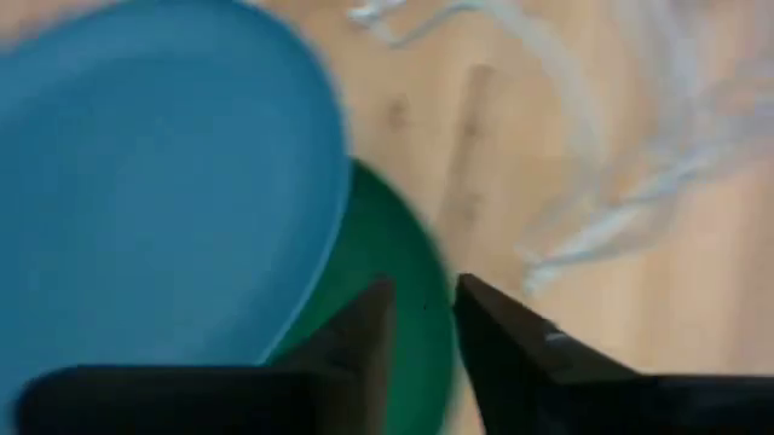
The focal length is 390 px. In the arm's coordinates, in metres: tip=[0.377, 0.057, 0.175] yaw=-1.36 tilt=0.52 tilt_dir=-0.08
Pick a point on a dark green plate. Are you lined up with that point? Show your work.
Dark green plate: pixel (385, 247)
Going straight down, the gripper lands at: (367, 277)
Gap right in the picture: about 0.013 m
Gap up in the picture: about 0.022 m
Picture right, in the arm's axes = (cos(yaw), sin(yaw)) = (cos(-1.36), sin(-1.36)) = (0.209, -0.978)
Picture up, in the arm's axes = (-sin(yaw), cos(yaw)) = (0.978, 0.209)
Move = gap right * picture right + gap up * picture up = 0.013 * (0.209, -0.978) + 0.022 * (0.978, 0.209) = (0.024, -0.008) m
Target = tip + move = (0.377, 0.057) + (0.024, -0.008) = (0.401, 0.049) m
Distance to move = sqrt(0.024^2 + (-0.008)^2) = 0.025 m
Lined up (within 0.02 m)? 0.025 >= 0.02, so no
